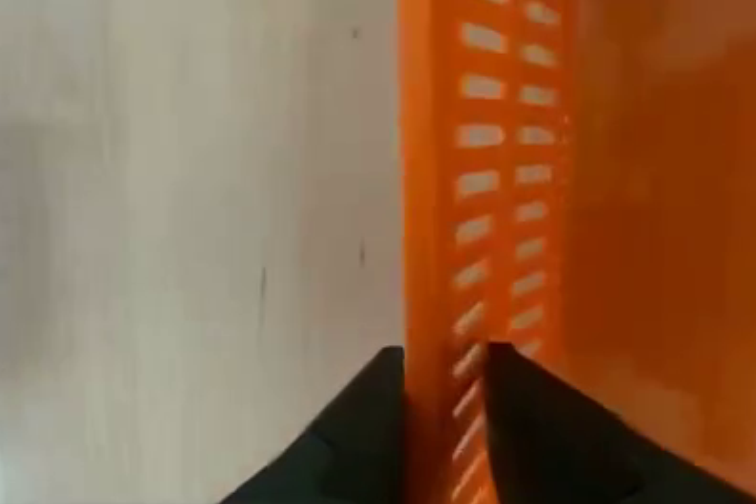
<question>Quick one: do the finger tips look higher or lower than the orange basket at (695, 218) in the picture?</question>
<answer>The finger tips are lower in the picture.</answer>
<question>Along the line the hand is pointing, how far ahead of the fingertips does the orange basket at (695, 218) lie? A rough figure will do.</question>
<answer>The remaining forward travel before the fingers are even with the orange basket at (695, 218) is 2cm.</answer>
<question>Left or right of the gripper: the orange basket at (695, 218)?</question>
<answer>Measured against the claw, the orange basket at (695, 218) lies right.</answer>
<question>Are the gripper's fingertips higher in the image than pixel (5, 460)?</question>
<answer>Yes.</answer>
